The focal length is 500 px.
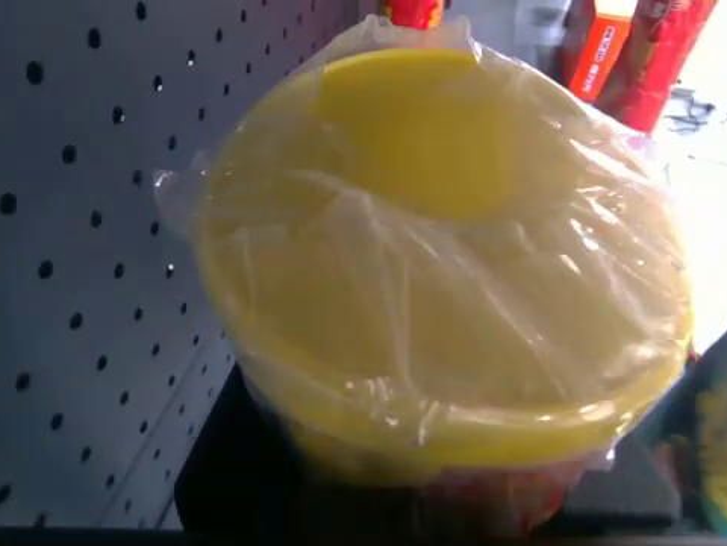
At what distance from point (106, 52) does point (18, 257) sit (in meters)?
0.068

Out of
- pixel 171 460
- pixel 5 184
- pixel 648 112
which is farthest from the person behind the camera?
pixel 648 112

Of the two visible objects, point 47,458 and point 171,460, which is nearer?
point 47,458

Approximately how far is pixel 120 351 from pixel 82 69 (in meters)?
0.101

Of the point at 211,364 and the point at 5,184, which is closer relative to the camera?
the point at 5,184

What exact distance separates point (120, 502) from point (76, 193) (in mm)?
136

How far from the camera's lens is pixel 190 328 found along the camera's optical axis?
9.48 inches

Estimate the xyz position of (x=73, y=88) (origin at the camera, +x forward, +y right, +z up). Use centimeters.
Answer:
(14.1, -8.3, 5.3)

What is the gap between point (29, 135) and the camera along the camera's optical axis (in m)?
0.130

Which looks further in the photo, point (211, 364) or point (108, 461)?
point (211, 364)

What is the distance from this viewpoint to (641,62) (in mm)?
402

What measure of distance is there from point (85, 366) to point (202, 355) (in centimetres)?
9.1

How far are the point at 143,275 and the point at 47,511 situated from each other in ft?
0.288

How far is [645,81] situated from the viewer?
1.334ft

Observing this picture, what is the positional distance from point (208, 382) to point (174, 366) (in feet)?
0.146

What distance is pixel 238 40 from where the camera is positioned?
232mm

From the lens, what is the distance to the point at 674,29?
0.378 metres

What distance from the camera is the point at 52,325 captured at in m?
0.151

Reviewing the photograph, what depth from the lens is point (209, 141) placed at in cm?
22.5

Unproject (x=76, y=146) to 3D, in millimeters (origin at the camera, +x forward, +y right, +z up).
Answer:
(146, -85, 38)

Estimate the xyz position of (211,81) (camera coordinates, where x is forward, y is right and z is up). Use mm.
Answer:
(217, -66, 84)

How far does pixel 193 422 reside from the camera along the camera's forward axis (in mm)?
265

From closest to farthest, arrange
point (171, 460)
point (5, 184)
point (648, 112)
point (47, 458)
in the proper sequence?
1. point (5, 184)
2. point (47, 458)
3. point (171, 460)
4. point (648, 112)
